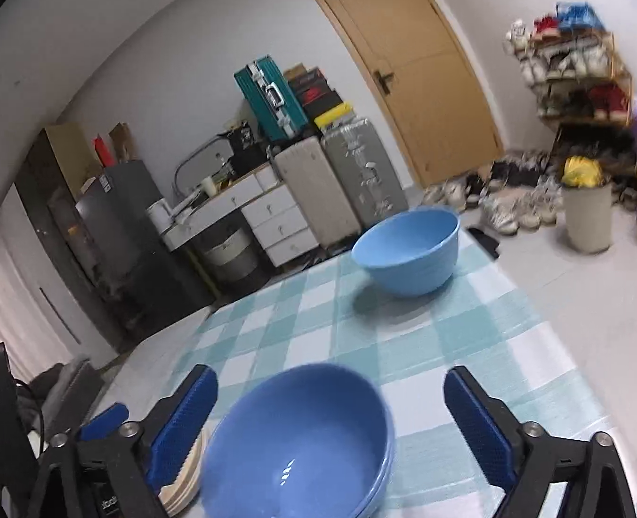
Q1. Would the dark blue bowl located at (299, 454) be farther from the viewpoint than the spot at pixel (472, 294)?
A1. no

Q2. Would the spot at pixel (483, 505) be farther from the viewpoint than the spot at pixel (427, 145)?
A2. no

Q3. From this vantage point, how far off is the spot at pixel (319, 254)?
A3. 1.98 metres.

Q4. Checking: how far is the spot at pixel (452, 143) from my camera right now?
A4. About 2.08 metres.

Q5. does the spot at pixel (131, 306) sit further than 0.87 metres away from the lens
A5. yes

